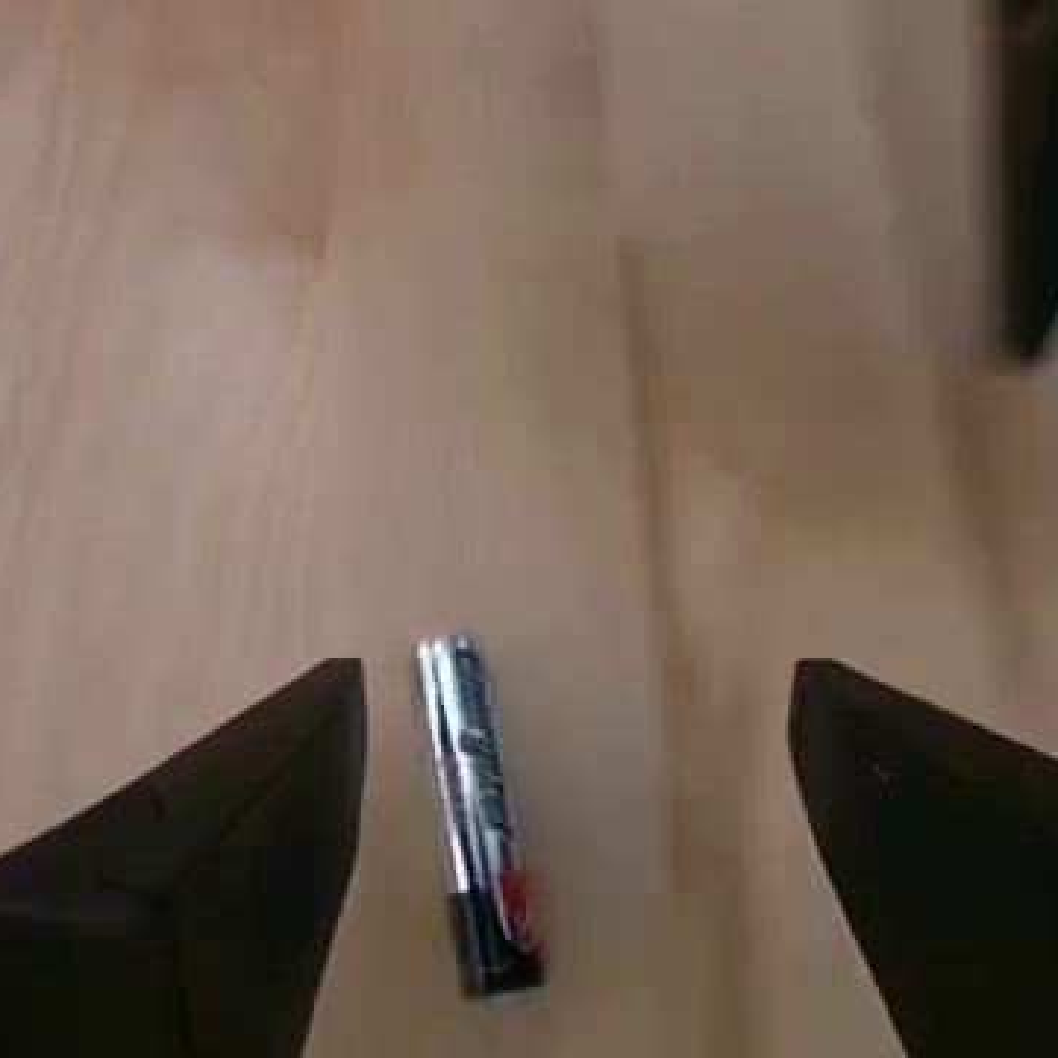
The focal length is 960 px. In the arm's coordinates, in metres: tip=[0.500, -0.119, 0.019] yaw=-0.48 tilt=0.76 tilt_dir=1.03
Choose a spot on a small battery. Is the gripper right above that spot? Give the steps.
Small battery: pixel (492, 930)
Where the gripper would land: (571, 751)
Gap right in the picture ≈ -0.011 m
Gap up in the picture ≈ -0.024 m
Picture right, in the arm's axes = (cos(yaw), sin(yaw)) = (cos(-0.48), sin(-0.48)) = (0.887, -0.462)
Picture up, in the arm's axes = (-sin(yaw), cos(yaw)) = (0.462, 0.887)
Move = gap right * picture right + gap up * picture up = -0.011 * (0.887, -0.462) + (-0.024) * (0.462, 0.887) = (-0.021, -0.016) m
Goal = tip + move = (0.500, -0.119) + (-0.021, -0.016) = (0.479, -0.135) m
Distance to move = sqrt((-0.021)^2 + (-0.016)^2) = 0.026 m
Lined up (within 0.02 m)? 0.026 >= 0.02, so no
